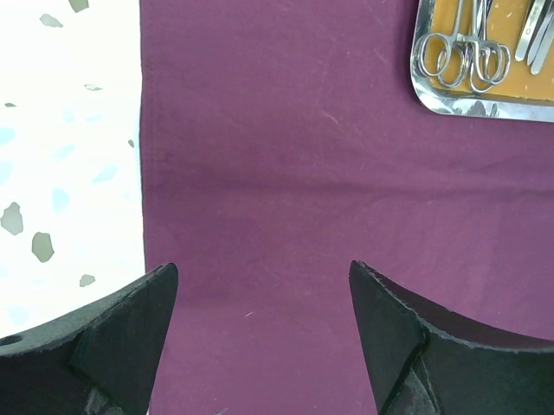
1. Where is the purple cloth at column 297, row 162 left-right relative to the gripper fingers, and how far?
Right 1.9 cm.
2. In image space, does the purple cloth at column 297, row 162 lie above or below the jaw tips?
Above.
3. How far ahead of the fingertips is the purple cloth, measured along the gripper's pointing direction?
10.5 cm.
